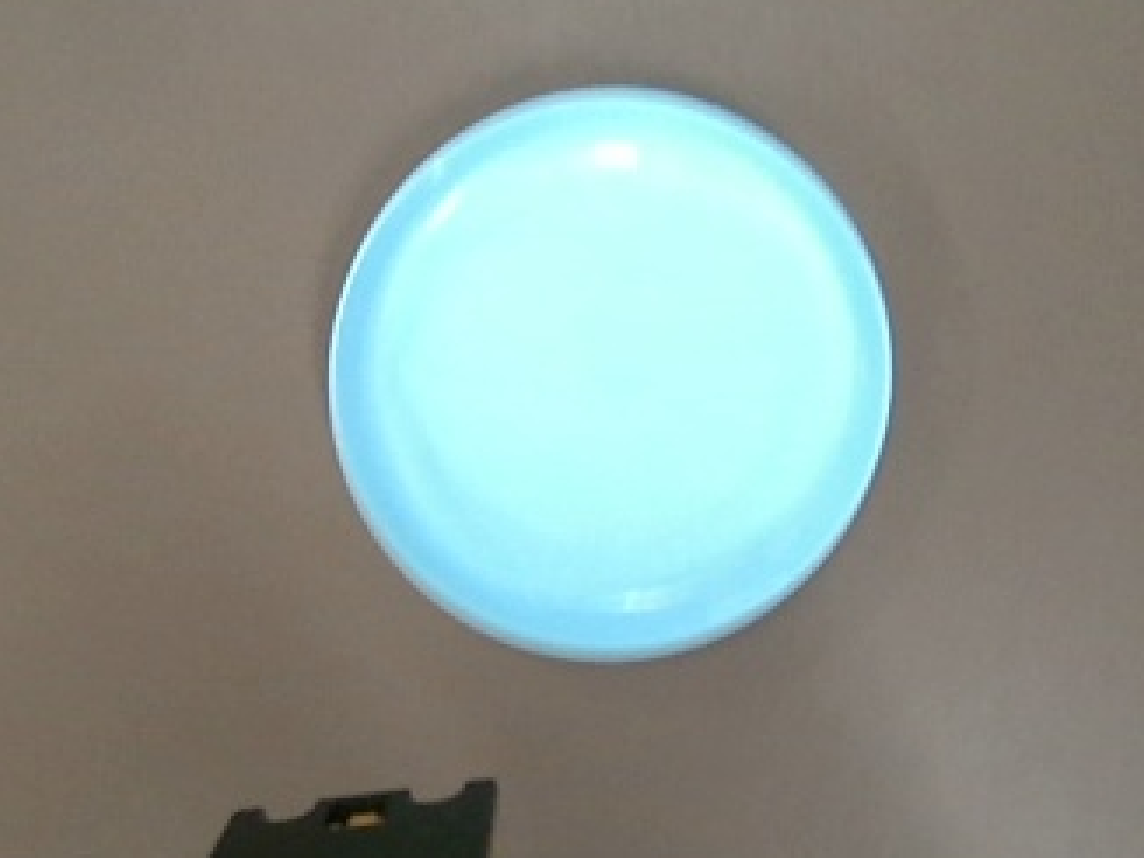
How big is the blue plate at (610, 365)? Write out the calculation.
True span ≈ 19.1 cm
Edge pixels: (610, 89), (610, 660)
Span in the image = 660 - 89 = 571 px
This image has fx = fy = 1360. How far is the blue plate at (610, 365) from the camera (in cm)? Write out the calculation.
Distance from the camera = focal length × true span / span in the image = 1360 × 19.1 / 571 = 45.5 cm
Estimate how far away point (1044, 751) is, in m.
0.49
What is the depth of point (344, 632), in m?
0.50
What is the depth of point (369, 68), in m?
0.45
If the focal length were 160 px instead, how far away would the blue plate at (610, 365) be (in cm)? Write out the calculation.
Distance from the camera = focal length × true span / span in the image = 160 × 19.1 / 571 = 5.4 cm
